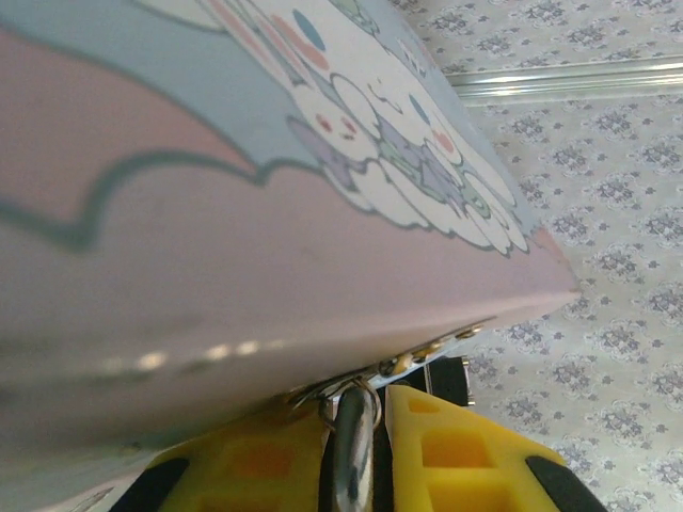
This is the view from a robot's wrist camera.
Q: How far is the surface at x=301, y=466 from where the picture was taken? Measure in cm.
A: ~6.1cm
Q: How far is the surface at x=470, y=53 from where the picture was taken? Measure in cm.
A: ~68.0cm
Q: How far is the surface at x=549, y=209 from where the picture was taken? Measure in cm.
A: ~67.6cm
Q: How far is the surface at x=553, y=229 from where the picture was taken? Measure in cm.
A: ~66.8cm
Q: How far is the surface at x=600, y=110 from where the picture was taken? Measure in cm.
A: ~68.4cm
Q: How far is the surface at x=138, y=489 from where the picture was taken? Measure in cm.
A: ~5.6cm
